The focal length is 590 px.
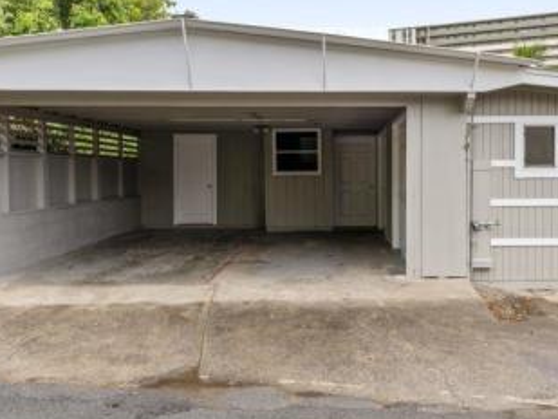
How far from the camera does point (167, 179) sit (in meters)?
13.3

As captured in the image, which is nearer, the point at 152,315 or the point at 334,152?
the point at 152,315

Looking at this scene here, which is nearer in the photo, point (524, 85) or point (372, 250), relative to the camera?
point (524, 85)

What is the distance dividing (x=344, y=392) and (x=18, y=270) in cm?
588

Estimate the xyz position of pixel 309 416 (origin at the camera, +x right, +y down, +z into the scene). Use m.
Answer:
(0.21, 1.23, 3.63)

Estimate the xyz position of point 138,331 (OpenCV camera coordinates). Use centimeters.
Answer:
(-121, 107, 554)

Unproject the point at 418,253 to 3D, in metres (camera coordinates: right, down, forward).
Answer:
(1.73, 0.54, 7.12)

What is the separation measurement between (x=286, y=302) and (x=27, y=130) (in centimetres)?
481

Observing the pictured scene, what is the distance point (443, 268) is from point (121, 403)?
4.35 meters

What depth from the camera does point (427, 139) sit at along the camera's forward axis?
6.93 m

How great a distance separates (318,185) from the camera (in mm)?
12212

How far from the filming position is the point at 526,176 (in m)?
6.85

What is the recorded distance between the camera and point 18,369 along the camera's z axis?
470cm

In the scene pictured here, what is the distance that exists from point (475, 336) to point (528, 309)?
1.20 metres

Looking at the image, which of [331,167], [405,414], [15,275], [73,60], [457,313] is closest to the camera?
[405,414]

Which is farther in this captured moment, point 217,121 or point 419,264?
point 217,121

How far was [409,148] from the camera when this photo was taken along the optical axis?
699 cm

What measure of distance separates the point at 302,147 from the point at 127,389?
838 centimetres

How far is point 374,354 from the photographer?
4677 millimetres

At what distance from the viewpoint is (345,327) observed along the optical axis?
17.7ft

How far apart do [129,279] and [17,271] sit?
161 centimetres

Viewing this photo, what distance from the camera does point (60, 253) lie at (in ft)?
31.6

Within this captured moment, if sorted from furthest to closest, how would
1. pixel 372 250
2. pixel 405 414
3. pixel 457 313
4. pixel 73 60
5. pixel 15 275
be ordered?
1. pixel 372 250
2. pixel 15 275
3. pixel 73 60
4. pixel 457 313
5. pixel 405 414
